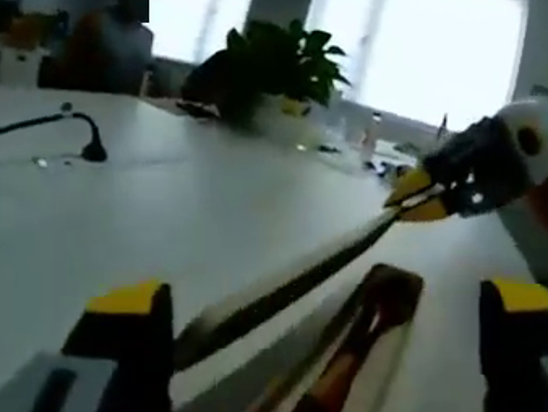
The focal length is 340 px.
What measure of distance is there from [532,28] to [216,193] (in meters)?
2.531

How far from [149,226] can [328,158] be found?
68.7 centimetres

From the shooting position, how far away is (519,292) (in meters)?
0.082

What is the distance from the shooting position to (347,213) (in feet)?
1.662

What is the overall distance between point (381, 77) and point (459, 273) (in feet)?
7.607

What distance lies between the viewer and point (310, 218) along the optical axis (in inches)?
17.89

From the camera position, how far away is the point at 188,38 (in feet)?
10.482

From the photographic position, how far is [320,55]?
3.063 feet

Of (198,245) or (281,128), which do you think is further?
(281,128)

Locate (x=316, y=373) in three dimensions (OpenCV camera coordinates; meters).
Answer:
(0.022, 0.104, 0.188)

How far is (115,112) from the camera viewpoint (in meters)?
0.773

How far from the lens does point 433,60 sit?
6.937ft

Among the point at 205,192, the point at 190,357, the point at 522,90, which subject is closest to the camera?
the point at 190,357

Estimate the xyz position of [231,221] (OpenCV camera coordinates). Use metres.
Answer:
(-0.048, 0.018, 0.378)

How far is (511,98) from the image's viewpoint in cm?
184.9

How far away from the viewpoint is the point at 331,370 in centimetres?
17.4

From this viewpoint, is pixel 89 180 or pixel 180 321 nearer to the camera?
pixel 180 321

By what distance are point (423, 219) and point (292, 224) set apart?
184 mm

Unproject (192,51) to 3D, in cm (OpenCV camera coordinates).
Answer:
(-90.2, -155.4, 319.4)

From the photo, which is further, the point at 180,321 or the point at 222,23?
the point at 222,23

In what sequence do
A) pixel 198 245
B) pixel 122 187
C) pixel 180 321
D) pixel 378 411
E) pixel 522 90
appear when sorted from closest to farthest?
pixel 378 411 < pixel 180 321 < pixel 198 245 < pixel 122 187 < pixel 522 90

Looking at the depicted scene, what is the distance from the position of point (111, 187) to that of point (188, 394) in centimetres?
28.2

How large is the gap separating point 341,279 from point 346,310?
52 millimetres
